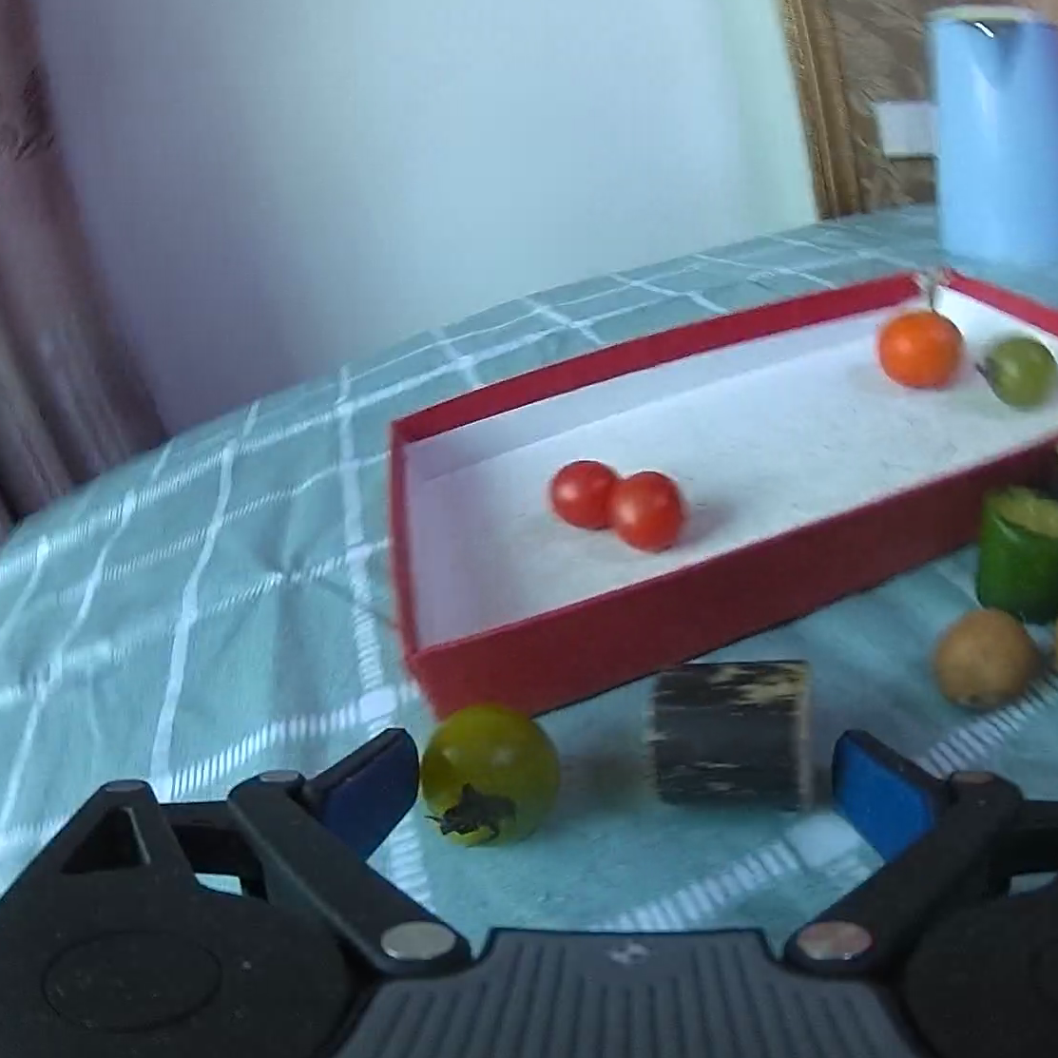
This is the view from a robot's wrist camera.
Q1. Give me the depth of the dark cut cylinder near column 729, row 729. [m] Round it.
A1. Its depth is about 0.14m.

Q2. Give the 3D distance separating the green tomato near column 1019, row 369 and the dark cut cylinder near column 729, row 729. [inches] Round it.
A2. Around 9in, point to point.

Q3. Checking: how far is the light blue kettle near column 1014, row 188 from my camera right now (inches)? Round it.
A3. Its depth is about 18in.

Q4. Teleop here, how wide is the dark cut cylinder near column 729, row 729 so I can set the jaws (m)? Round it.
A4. 0.03m, roughly.

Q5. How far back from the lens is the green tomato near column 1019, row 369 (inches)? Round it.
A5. The depth is 10in.

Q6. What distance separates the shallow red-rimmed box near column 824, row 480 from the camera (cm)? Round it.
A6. Approximately 26cm.

